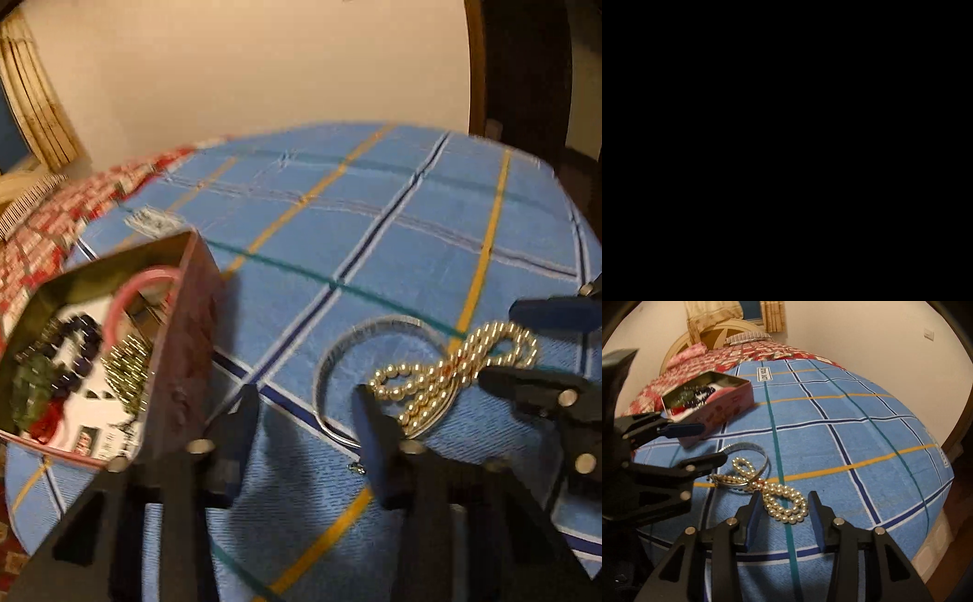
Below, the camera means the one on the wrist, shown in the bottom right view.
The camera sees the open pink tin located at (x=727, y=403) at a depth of 19.5 cm.
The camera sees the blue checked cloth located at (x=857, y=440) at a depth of 17.0 cm.
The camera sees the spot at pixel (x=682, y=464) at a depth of 10.4 cm.
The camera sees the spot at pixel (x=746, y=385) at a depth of 20.1 cm.
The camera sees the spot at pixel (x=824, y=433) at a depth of 18.2 cm.
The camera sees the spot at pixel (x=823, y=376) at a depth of 30.6 cm.
